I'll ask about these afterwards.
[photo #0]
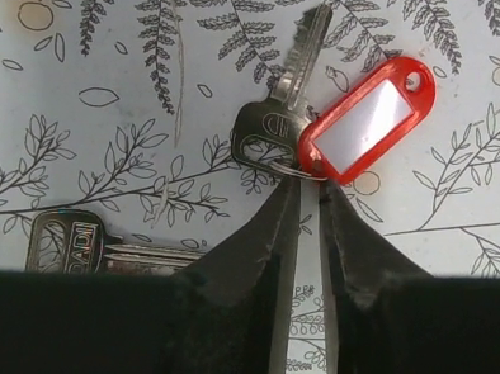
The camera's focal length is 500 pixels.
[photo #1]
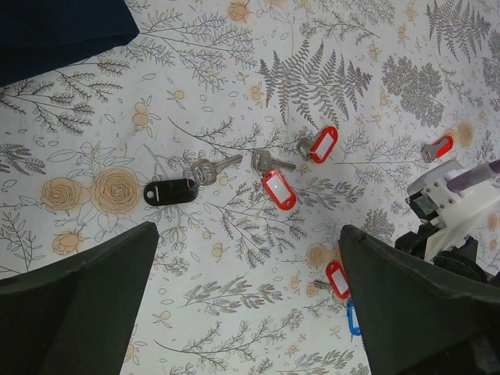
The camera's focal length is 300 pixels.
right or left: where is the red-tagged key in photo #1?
right

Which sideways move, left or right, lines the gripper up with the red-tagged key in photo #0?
right

